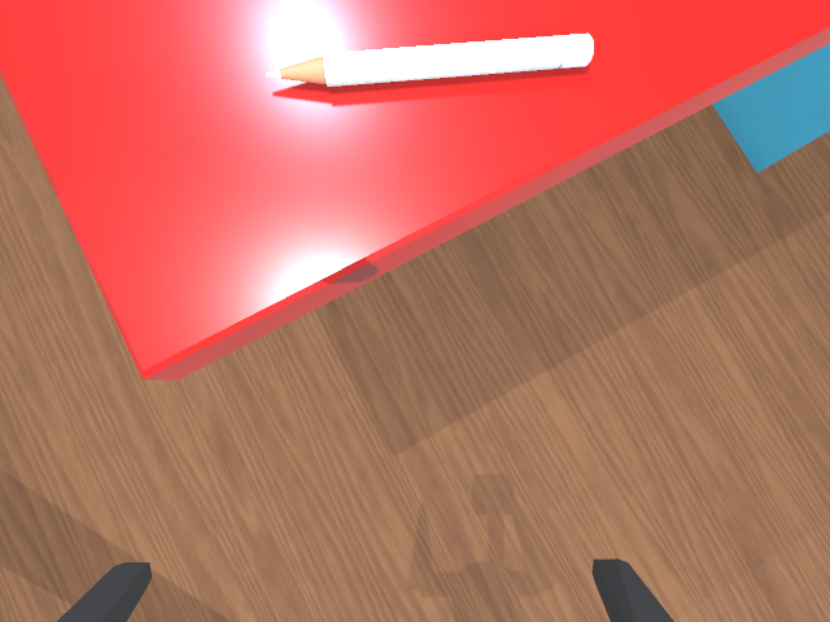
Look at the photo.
Distance from the fingertips to the spot at pixel (x=380, y=239): 9.9 cm.
For alignment with the pen, the direction of travel is right.
Only counting the approach direction, the pen is forward of the fingertip plane by 9.8 cm.
